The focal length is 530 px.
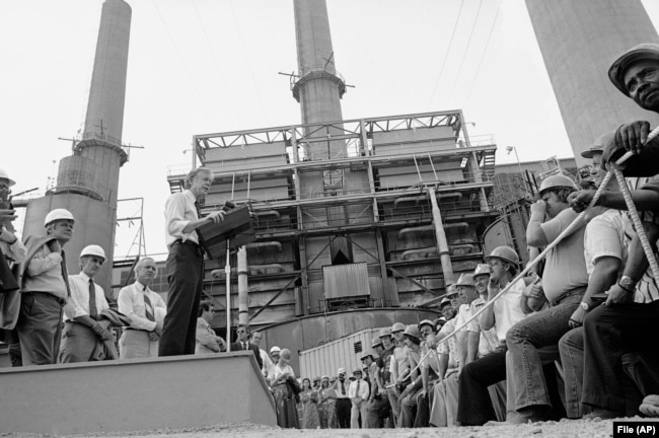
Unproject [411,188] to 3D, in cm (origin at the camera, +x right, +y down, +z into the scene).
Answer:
(407, -154, 2645)

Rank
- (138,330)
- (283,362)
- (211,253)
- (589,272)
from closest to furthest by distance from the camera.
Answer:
(589,272) < (211,253) < (138,330) < (283,362)

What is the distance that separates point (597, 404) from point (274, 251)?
24.1 meters

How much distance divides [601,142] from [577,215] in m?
0.73

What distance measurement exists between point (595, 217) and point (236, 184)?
25543 mm

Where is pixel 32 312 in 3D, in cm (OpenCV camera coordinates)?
(-236, 75, 423)

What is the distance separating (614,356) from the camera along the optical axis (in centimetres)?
259

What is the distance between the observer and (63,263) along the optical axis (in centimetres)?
471

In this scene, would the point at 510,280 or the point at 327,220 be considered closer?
the point at 510,280

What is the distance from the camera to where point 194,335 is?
4074 mm

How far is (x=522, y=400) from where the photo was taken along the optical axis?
3078 mm

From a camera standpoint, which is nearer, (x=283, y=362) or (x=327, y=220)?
(x=283, y=362)

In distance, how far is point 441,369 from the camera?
556 cm

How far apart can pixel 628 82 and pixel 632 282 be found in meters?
0.95

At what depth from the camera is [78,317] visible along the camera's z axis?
15.9 feet

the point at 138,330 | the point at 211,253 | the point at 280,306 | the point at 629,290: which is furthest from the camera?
the point at 280,306

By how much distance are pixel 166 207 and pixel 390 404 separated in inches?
195

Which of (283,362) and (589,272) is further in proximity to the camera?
(283,362)

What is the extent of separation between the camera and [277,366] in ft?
28.0

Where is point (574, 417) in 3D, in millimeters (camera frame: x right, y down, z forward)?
(1348, 1092, 2920)

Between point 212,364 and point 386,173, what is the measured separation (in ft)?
81.0

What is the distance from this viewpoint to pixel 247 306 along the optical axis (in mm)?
23922

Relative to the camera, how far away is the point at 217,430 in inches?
126
